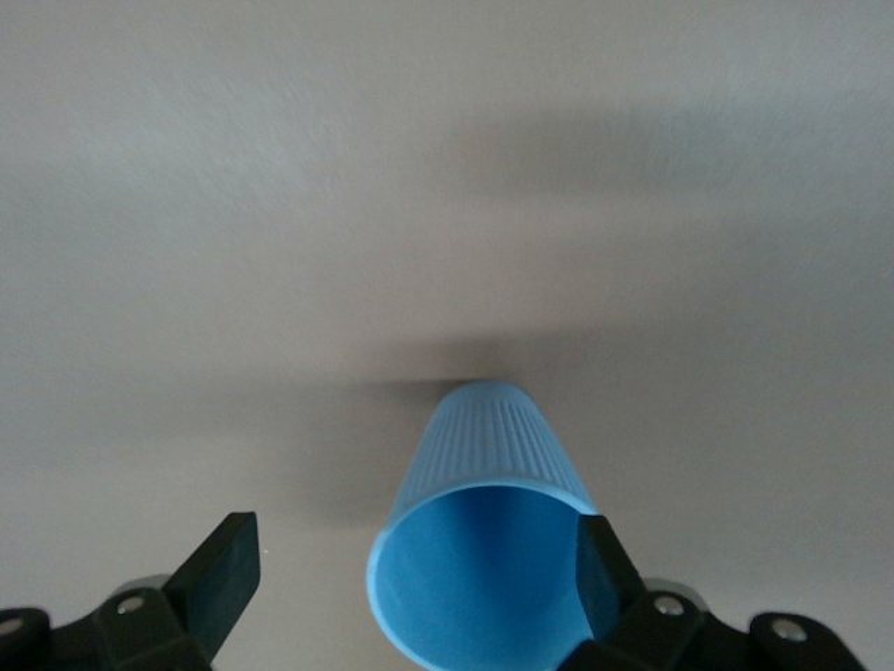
To center the cup located at x=470, y=569 on the tool axis, the gripper moves 2 centimetres to the right and 4 centimetres down.
To be level with the cup located at x=470, y=569, the gripper must still advance 5 centimetres.
